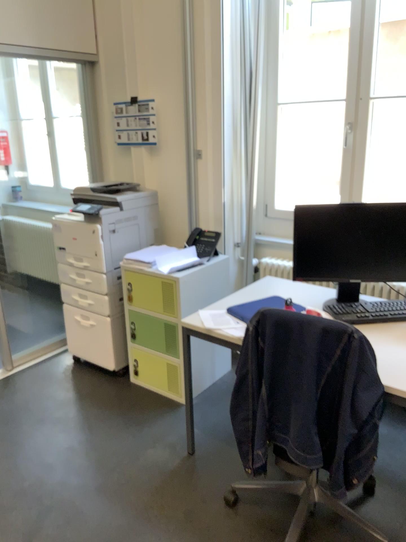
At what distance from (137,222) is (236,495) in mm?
1717

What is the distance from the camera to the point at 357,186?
111 inches

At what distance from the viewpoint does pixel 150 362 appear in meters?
2.84

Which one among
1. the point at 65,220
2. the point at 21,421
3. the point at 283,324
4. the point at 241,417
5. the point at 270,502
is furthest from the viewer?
the point at 65,220

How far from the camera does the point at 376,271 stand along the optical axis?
2.08 m

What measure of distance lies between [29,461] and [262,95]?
8.50 ft

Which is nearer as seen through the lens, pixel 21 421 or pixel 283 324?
pixel 283 324

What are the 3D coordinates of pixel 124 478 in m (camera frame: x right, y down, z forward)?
(-0.37, 1.01, 2.15)

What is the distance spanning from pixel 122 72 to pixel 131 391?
2.18 m

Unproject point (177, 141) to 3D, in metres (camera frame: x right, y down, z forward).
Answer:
(-0.16, -0.81, 2.99)

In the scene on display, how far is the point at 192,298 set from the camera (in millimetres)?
2582

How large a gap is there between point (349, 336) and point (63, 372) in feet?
7.25

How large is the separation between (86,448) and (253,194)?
1937mm

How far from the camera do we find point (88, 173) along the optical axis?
3.99m

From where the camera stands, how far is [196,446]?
2348 mm

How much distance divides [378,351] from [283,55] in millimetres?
2248

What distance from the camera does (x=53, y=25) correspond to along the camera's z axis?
117 inches

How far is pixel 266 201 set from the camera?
3.27m

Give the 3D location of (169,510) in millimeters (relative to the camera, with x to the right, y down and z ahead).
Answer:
(-142, 1057, 1964)

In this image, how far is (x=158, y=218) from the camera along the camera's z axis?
10.5 ft

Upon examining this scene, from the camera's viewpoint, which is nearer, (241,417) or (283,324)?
(283,324)

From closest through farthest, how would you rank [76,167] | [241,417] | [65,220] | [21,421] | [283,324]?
1. [283,324]
2. [241,417]
3. [21,421]
4. [65,220]
5. [76,167]
